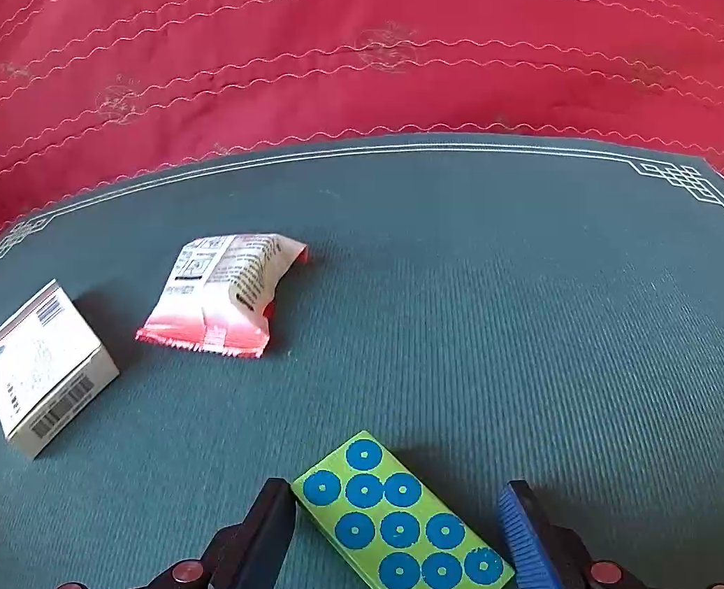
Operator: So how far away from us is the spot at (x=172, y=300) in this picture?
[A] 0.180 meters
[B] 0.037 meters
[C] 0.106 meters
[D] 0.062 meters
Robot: [A] 0.180 meters
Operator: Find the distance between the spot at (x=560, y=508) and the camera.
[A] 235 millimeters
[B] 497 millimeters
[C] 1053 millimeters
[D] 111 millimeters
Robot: [D] 111 millimeters
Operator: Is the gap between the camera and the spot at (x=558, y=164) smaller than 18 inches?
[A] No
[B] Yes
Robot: [B] Yes
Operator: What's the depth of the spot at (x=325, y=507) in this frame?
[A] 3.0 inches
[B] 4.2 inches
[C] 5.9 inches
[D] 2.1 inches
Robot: [B] 4.2 inches
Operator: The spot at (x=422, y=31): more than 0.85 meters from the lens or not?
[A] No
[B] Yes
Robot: [A] No
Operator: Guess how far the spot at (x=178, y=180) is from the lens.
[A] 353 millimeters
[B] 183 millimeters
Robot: [A] 353 millimeters
